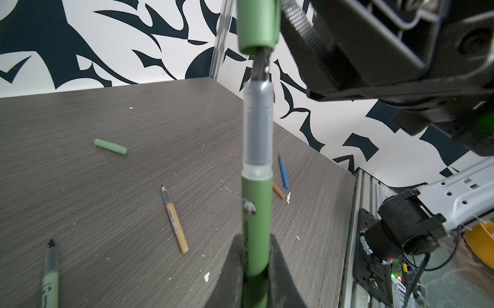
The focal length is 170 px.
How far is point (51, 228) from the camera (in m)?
0.230
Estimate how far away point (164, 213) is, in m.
0.293
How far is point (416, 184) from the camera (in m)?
0.568
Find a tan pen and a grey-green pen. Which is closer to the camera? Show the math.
Tan pen: pixel (170, 208), depth ≈ 29.4 cm
Grey-green pen: pixel (50, 277), depth ≈ 19.5 cm
Comparison: 19.5 < 29.4
Answer: grey-green pen
